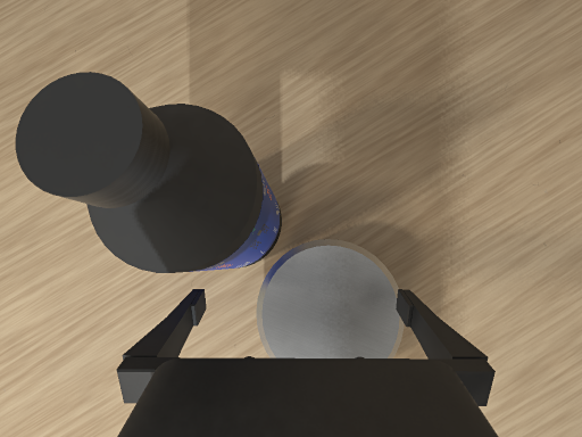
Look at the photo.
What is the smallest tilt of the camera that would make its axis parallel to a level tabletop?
81 deg
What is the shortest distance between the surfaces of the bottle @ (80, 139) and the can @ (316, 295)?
0.4 inches
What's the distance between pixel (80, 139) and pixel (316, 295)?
5.2 inches
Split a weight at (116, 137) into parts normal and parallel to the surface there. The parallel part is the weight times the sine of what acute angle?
0 deg
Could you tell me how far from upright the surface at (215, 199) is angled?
35 deg
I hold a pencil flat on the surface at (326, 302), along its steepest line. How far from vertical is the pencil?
90 deg
